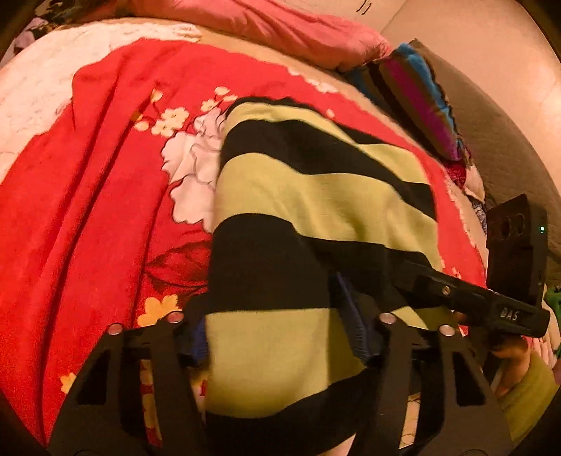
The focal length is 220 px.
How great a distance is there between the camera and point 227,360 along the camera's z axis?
0.069 m

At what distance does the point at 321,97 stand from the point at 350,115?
6.3 cm

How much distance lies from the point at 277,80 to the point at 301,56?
0.376 metres

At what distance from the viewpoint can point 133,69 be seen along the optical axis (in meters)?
0.156

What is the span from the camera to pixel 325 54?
0.514m

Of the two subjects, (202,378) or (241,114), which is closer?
(202,378)

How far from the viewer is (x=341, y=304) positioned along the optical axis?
0.095 metres

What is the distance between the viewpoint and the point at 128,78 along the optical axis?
0.150 m

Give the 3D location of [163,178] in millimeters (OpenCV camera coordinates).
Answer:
(-84, -33, 137)

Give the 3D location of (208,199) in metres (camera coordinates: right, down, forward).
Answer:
(-0.051, -0.017, 0.147)

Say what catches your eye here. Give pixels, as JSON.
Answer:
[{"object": "red floral blanket", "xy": [88, 210]}, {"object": "dark bar", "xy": [472, 301]}, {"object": "pink pillow", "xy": [280, 28]}]

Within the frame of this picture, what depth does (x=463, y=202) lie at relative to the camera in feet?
1.941

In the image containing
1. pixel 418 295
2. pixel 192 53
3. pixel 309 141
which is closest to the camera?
pixel 418 295

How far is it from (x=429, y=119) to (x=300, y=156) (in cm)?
73.4

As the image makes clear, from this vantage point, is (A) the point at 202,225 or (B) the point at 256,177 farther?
(A) the point at 202,225

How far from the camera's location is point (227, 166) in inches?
4.80

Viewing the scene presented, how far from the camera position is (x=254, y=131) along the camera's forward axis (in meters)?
0.135

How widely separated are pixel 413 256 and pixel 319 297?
0.078 m
